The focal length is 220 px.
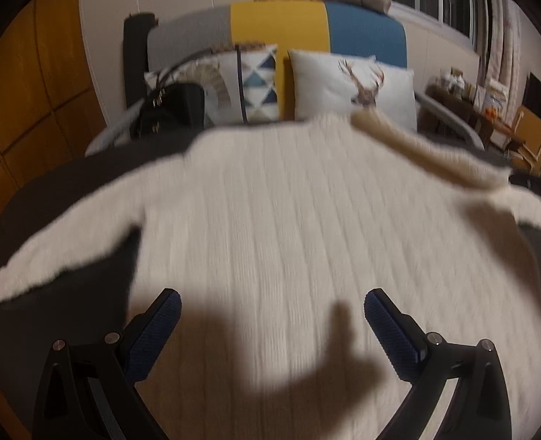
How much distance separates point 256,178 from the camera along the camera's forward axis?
0.737ft

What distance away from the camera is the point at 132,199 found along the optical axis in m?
0.215

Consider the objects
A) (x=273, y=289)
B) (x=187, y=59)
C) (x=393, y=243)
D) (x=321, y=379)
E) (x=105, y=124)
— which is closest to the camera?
(x=321, y=379)

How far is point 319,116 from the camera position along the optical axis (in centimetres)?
31.3

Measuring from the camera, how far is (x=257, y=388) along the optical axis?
97 millimetres

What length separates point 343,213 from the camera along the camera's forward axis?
0.188 metres

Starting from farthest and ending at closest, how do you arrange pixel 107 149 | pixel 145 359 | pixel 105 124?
1. pixel 105 124
2. pixel 107 149
3. pixel 145 359

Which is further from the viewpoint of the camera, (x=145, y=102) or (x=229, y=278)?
(x=145, y=102)

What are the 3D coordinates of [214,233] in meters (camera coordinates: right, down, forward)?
(-0.046, 0.011, 0.176)

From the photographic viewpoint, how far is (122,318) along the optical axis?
0.132m

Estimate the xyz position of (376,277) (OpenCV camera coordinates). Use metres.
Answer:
(0.077, 0.041, 0.142)

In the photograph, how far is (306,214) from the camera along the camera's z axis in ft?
0.617

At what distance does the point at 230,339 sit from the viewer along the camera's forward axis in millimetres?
118

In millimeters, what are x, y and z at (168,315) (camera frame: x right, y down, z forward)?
(-48, 45, 89)

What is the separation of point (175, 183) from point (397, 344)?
0.236 m

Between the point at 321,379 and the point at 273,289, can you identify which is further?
the point at 273,289

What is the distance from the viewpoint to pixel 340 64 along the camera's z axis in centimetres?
61.0

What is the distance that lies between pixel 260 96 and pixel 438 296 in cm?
74.0

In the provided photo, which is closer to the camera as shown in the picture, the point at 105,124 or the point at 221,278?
the point at 221,278

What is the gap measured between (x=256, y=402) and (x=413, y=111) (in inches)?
38.65

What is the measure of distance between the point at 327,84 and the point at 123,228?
73.3 centimetres

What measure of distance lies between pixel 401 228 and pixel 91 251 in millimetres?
304

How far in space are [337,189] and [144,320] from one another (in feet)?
0.636
